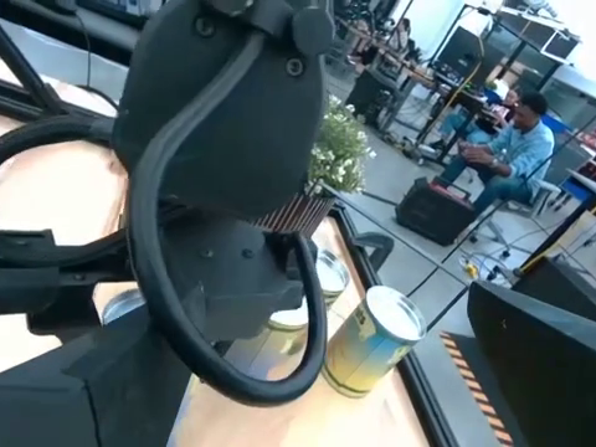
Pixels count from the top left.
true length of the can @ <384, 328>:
116 millimeters
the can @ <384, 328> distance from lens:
366 millimeters
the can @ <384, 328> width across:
60 millimeters
